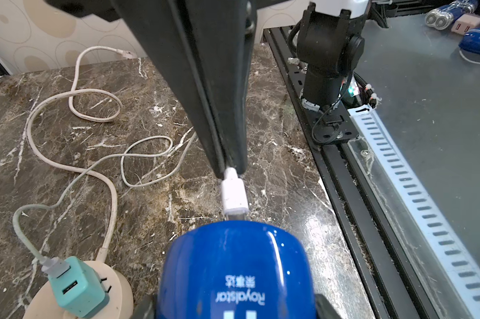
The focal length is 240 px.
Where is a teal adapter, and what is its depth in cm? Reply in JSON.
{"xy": [80, 294], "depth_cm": 20.4}
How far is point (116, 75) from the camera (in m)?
0.55
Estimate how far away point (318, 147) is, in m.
0.38
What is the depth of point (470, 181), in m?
0.32
